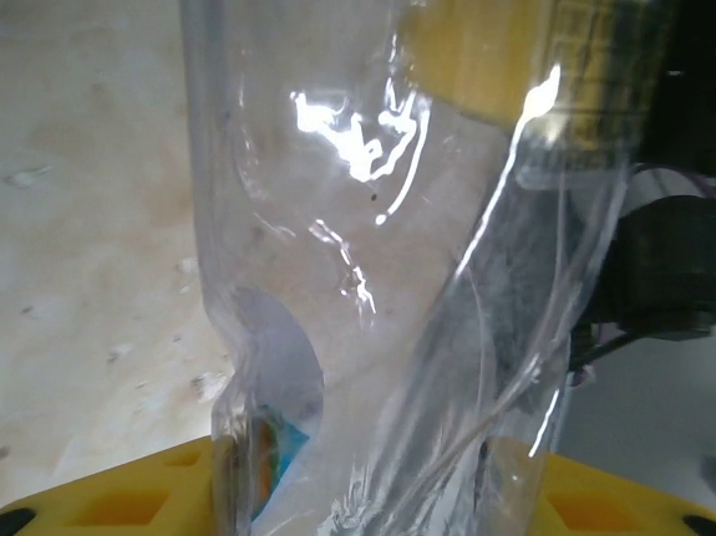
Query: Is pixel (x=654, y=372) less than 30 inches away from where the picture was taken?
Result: Yes.
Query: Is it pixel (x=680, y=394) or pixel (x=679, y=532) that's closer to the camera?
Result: pixel (x=679, y=532)
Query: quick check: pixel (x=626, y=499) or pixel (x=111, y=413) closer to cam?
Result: pixel (x=626, y=499)
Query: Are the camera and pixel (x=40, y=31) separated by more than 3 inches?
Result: Yes.
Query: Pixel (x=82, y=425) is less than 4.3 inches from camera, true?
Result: No.
